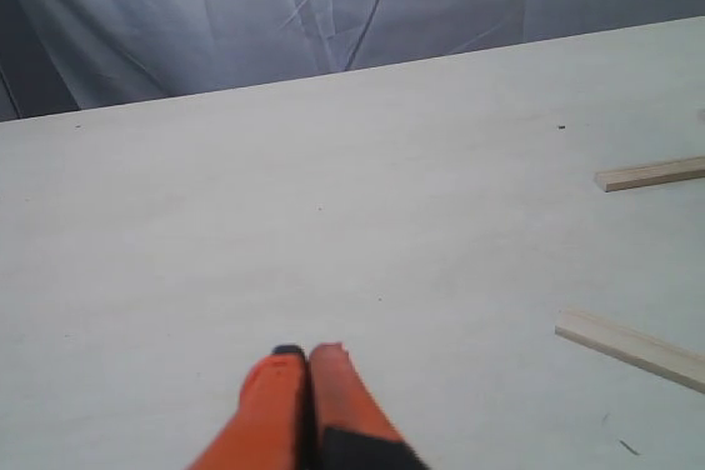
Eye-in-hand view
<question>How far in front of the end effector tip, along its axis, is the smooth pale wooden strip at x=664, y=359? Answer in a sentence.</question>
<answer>Counting only the direction the gripper points, the smooth pale wooden strip at x=664, y=359 is ahead of the jaw tips by 17.2 centimeters.</answer>
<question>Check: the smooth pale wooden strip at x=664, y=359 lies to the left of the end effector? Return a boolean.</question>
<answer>False</answer>
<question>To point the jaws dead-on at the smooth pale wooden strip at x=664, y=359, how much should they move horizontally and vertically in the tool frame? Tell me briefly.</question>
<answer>You'd move 18.3 centimeters to the right and 10.4 centimeters down.</answer>
